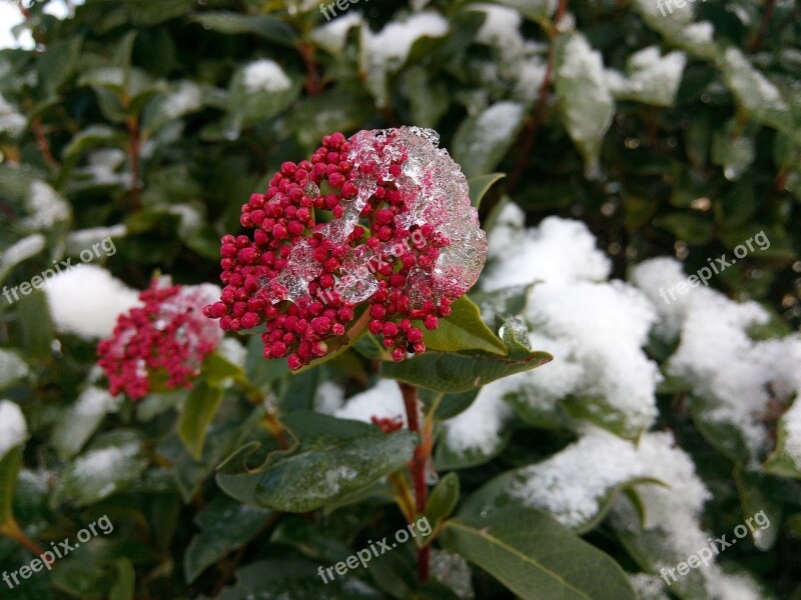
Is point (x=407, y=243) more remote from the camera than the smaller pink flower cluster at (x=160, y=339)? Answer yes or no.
No.
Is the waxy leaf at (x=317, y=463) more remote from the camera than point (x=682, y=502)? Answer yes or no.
No.
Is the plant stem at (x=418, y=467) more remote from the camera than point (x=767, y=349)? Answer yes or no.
No.
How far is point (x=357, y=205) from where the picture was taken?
About 17 centimetres.
